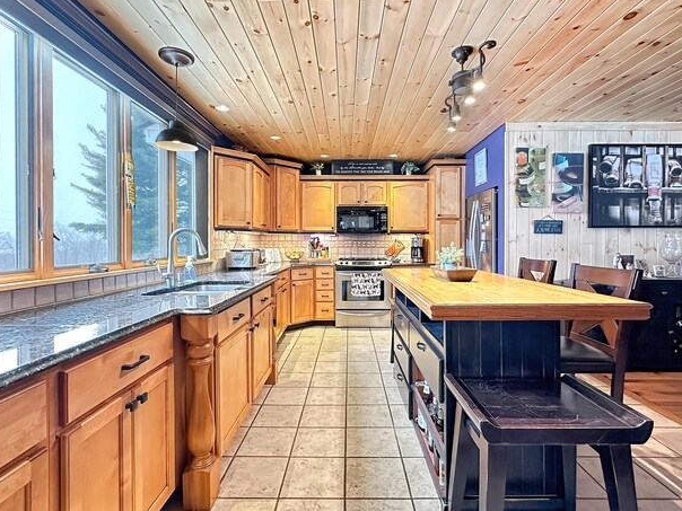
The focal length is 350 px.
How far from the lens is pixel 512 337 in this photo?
1403 millimetres

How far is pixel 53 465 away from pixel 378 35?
2.47 meters

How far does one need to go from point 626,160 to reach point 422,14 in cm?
305

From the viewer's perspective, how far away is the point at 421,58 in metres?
2.39

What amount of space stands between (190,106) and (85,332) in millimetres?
2702

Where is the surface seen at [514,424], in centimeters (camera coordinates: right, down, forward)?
(51, 50, 100)

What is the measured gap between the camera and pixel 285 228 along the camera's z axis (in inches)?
205

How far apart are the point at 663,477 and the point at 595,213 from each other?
8.77 feet

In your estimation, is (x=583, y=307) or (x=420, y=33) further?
(x=420, y=33)

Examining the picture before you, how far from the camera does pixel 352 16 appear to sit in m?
1.97

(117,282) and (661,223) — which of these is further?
(661,223)

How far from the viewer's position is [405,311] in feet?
7.54

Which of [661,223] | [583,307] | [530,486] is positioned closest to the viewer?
[583,307]

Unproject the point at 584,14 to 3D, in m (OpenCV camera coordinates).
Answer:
(1.37, -1.36, 1.94)

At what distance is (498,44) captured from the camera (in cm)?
224

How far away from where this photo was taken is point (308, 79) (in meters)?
2.71

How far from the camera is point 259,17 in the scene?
1.98 metres

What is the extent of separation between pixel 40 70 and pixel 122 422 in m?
1.64

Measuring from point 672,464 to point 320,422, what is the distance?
1989 millimetres

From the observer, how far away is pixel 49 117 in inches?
66.6

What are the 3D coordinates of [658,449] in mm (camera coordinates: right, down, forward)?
(1842, 1126, 1958)

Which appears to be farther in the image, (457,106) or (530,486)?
(457,106)

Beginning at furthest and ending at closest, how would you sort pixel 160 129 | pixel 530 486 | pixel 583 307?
pixel 160 129 > pixel 530 486 > pixel 583 307
